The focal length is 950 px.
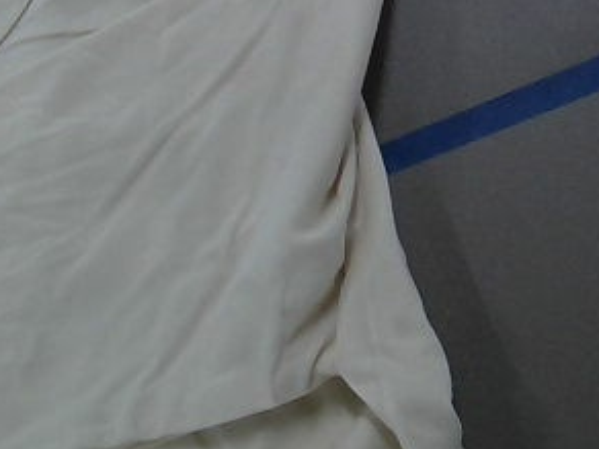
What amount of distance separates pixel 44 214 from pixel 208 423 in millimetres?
92

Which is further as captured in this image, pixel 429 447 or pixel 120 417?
pixel 120 417

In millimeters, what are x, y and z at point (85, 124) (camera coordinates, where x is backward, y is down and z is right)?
(-320, -34, -73)

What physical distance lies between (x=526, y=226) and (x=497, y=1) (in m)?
0.07

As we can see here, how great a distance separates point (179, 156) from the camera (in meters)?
0.31

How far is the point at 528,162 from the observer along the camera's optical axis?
0.28 meters

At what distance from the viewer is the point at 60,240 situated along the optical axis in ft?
1.03

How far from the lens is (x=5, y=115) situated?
33.1 cm

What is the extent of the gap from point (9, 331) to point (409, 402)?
137 millimetres

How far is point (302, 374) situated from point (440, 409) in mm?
42

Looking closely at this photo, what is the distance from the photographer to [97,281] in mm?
306

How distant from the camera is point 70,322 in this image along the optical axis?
0.31 m

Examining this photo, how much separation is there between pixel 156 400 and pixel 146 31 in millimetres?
123

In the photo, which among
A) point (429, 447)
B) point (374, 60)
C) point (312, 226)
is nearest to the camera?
point (429, 447)

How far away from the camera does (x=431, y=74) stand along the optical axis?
0.29 metres

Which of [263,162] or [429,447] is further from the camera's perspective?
[263,162]

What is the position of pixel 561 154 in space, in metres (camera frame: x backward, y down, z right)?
(-0.275, -0.020, 0.075)

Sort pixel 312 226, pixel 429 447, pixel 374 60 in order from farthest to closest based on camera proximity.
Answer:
1. pixel 374 60
2. pixel 312 226
3. pixel 429 447

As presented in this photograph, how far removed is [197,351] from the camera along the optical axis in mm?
290

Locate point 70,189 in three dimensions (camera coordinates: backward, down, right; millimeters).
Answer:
(-317, -12, -77)

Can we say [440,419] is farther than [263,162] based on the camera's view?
No

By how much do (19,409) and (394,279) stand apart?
129 mm

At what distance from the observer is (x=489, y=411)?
0.875 feet
